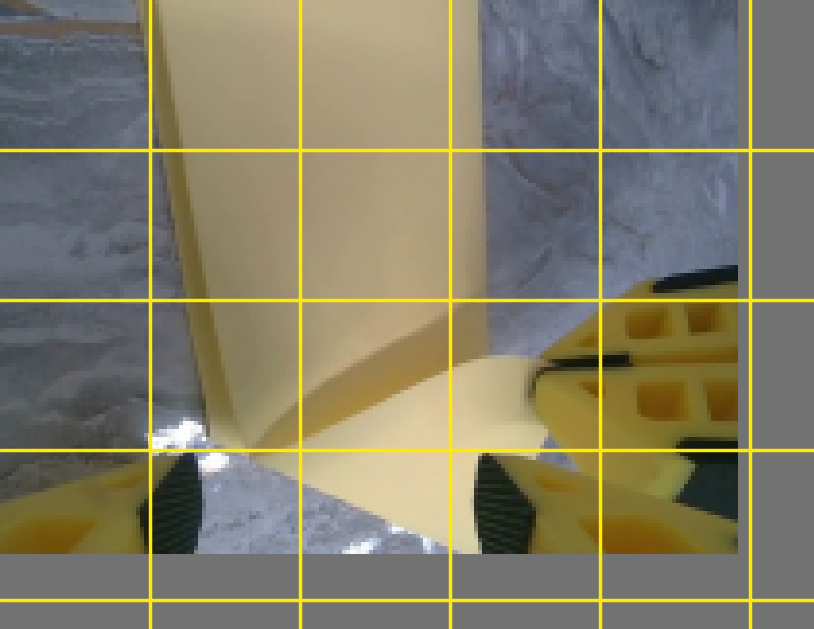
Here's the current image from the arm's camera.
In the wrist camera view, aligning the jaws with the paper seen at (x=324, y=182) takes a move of 0.3 centimeters to the left and 4.0 centimeters up.
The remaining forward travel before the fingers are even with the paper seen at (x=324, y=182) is 4.7 centimeters.
